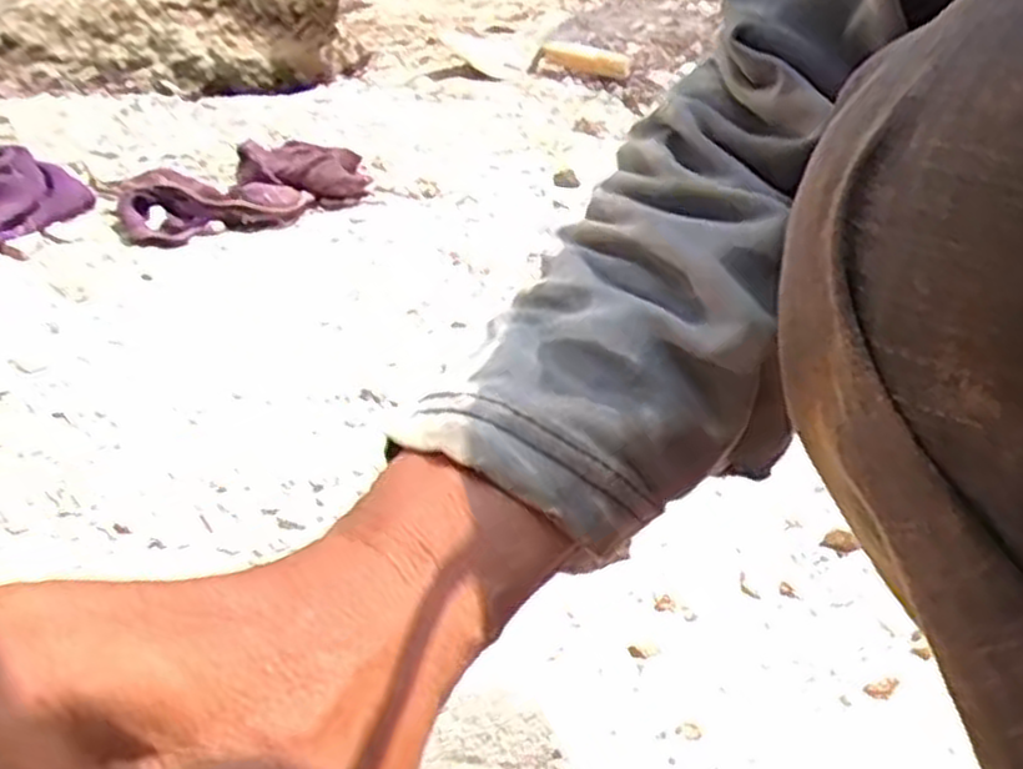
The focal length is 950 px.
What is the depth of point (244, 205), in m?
0.865
